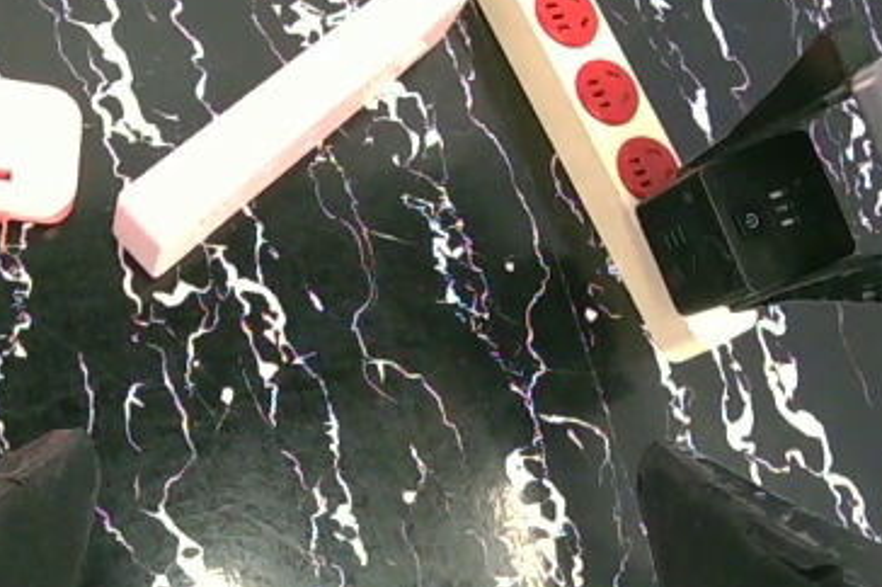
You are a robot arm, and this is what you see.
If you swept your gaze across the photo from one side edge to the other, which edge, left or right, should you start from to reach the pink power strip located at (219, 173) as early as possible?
Left

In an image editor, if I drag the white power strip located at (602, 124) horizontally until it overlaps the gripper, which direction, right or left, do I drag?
Left

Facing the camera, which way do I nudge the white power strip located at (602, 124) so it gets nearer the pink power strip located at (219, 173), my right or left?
Right

